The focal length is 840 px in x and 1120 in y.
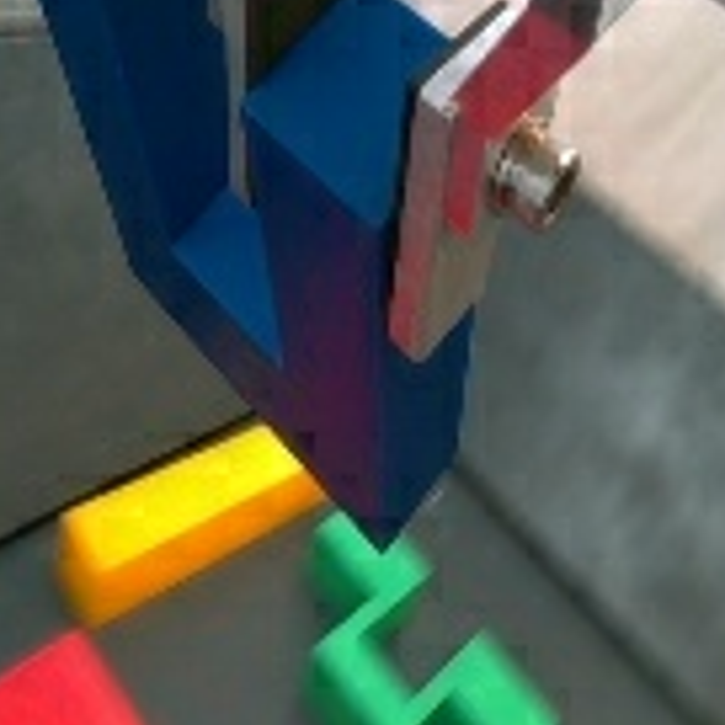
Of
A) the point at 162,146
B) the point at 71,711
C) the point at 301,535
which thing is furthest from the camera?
the point at 301,535

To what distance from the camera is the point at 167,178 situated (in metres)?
0.19

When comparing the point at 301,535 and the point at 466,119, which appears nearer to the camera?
the point at 466,119

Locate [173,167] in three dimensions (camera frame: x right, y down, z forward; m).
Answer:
(-0.044, -0.034, 0.192)

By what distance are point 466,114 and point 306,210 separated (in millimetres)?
37

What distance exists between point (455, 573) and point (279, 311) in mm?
447

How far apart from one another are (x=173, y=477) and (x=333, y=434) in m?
0.33

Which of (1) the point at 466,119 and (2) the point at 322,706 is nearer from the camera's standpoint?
(1) the point at 466,119

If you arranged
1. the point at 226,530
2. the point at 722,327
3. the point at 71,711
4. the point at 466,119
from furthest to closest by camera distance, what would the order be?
the point at 722,327 > the point at 226,530 > the point at 71,711 > the point at 466,119

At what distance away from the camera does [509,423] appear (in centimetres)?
66.4

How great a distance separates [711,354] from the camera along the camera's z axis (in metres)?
0.65

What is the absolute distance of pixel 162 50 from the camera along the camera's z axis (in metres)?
0.17

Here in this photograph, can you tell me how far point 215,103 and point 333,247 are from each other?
7.0 cm

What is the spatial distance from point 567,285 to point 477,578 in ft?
0.66

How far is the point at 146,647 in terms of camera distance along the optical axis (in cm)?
45.4

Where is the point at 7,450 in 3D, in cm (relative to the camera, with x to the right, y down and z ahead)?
(-20.2, 3.7, 45.9)

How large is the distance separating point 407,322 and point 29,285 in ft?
1.30

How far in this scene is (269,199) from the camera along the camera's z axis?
0.14 meters

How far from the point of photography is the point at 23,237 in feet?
1.54

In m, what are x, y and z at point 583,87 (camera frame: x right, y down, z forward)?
(0.196, -0.183, 0.765)

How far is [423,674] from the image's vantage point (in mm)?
520

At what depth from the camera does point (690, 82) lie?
72.9 centimetres

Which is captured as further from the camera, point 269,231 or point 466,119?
point 269,231
